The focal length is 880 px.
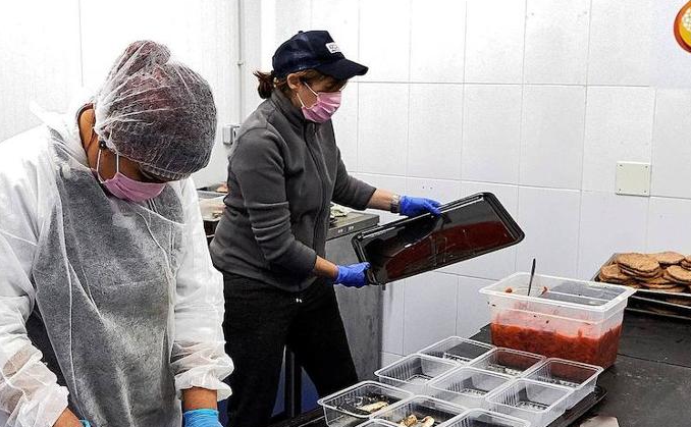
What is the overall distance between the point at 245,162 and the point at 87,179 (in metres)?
1.01

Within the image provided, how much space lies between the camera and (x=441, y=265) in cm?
267

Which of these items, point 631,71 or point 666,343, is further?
point 631,71

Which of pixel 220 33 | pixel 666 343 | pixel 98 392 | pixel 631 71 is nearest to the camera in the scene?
pixel 98 392

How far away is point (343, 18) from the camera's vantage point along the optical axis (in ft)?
13.1

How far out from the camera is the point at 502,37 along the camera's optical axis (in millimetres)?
3638

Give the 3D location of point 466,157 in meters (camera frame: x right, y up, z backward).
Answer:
(0.51, 0.24, -3.79)

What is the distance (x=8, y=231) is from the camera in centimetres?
148

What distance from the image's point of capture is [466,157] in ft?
12.4

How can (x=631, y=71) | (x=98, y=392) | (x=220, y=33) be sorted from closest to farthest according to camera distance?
(x=98, y=392) < (x=631, y=71) < (x=220, y=33)

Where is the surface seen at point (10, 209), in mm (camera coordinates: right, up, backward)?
(-578, 7, -1489)

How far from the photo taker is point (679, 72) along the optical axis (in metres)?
3.34

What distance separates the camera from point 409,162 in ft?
12.9

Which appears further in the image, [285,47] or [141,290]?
[285,47]

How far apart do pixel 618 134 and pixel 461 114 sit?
642 mm

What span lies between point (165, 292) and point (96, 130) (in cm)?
38

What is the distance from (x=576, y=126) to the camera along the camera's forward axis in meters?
3.54

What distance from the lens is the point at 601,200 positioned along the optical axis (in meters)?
3.55

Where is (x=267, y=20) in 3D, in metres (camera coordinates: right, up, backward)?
(-0.38, 0.93, -4.23)

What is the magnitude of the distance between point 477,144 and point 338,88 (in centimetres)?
123

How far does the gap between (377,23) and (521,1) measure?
0.65 m

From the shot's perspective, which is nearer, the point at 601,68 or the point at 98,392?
the point at 98,392

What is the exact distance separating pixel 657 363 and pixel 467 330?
155cm
